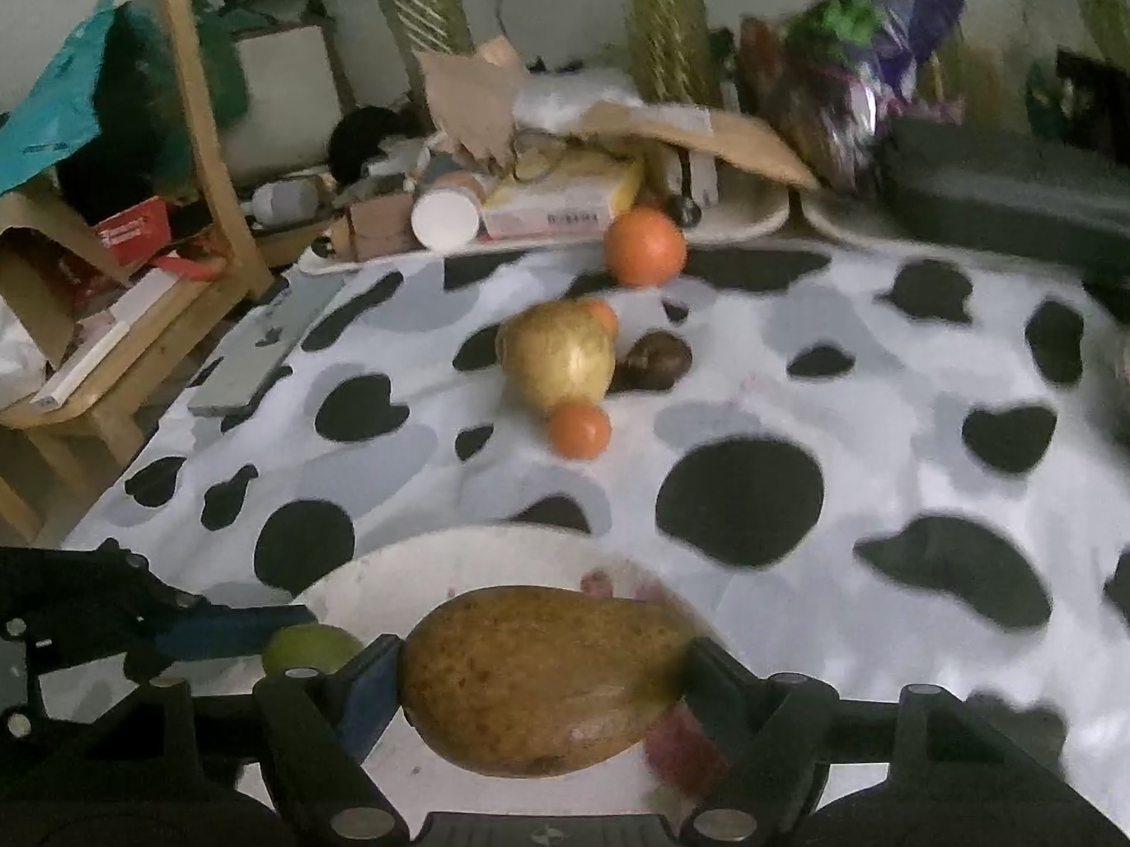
Q1. Am I right that the small orange at column 579, row 428 is wider than 0.07 m? Answer yes or no.
A1. No

Q2. Am I right that the brown fruit at column 519, row 681 is wider than 0.1 m? Answer yes or no.
A2. No

Q3. farther from camera: the small orange at column 579, row 428 or the cow-print cloth at column 885, row 480?
A3. The small orange is farther.

